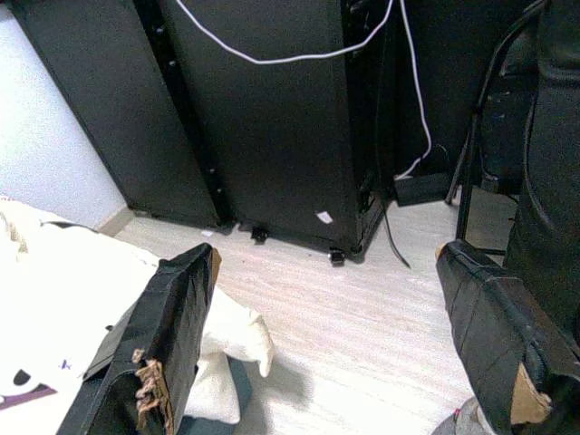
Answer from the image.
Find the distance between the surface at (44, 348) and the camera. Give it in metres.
0.417 metres.
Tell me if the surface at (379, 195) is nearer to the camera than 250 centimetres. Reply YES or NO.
YES.
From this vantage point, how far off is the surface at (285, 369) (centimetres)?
88.6 centimetres.
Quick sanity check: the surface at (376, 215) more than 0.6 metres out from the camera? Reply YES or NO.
YES.
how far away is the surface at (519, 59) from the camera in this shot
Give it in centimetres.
61.0 centimetres.
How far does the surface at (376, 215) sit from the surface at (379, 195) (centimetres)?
7.0 centimetres.
